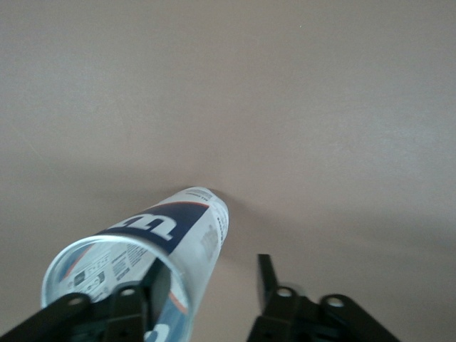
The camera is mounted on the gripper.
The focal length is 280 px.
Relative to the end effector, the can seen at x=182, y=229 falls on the left.
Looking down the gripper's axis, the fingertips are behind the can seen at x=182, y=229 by 7 millimeters.
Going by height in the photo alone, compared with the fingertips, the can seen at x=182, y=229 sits higher.
